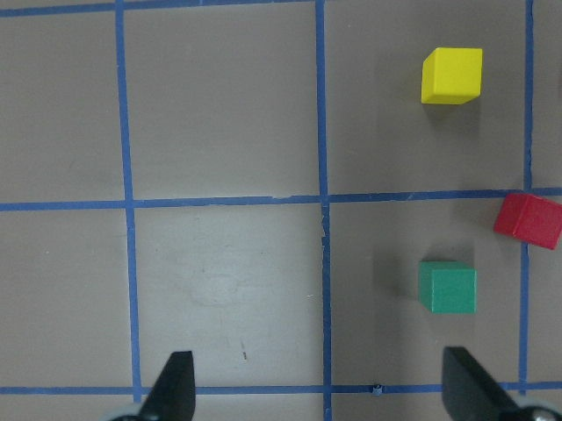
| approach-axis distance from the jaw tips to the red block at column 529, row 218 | 0.29 m |
